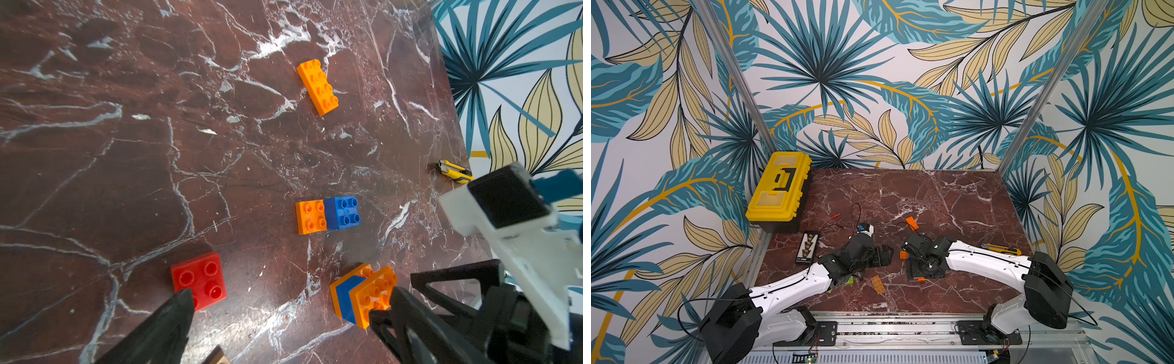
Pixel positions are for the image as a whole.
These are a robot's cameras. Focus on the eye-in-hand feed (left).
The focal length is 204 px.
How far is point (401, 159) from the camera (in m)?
0.355
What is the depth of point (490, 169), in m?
0.534
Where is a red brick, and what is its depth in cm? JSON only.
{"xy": [198, 284], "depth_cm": 14.4}
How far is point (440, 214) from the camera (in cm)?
39.5
